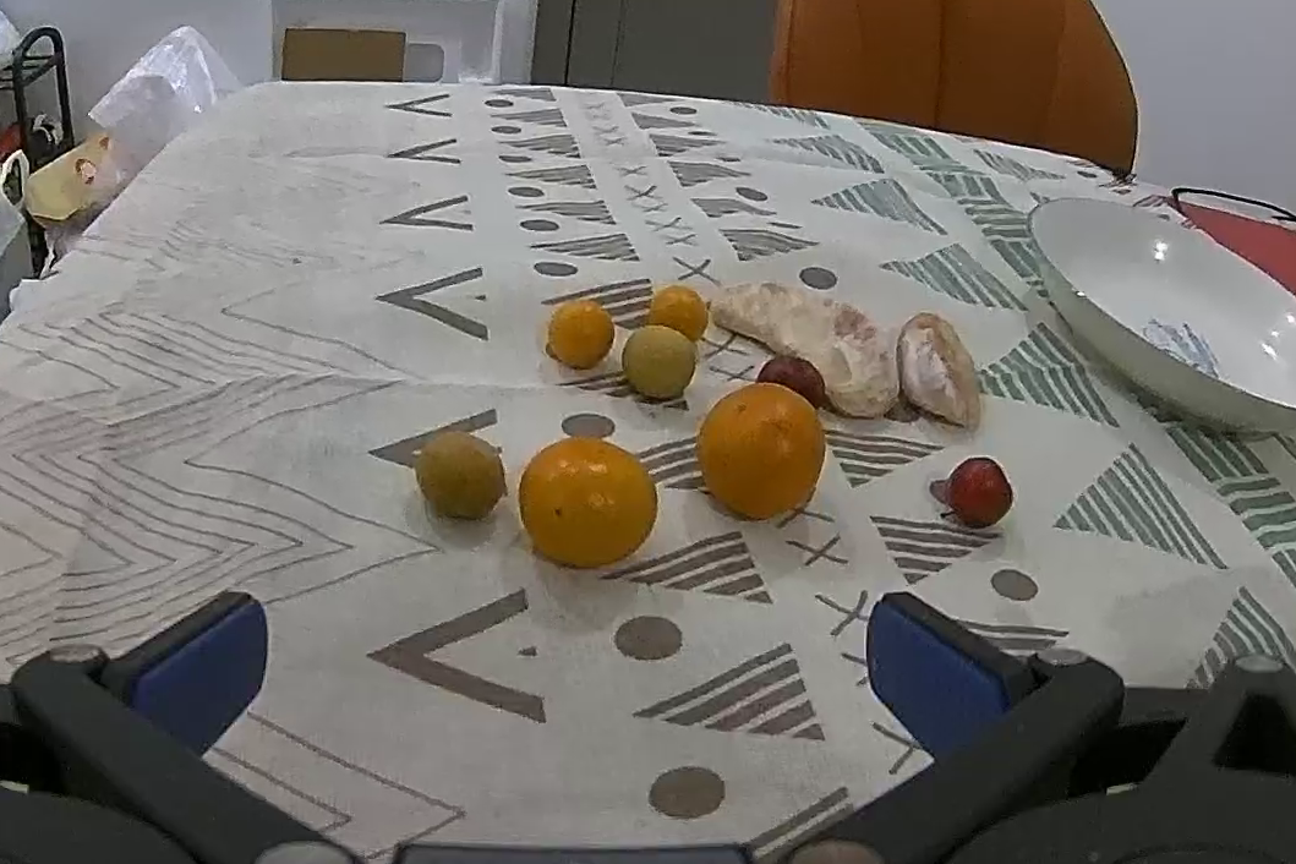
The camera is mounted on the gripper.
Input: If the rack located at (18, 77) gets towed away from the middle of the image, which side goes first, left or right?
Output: Left
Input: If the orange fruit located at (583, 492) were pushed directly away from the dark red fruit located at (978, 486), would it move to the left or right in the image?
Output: Left
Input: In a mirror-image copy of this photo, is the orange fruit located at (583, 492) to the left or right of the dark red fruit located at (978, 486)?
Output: Right
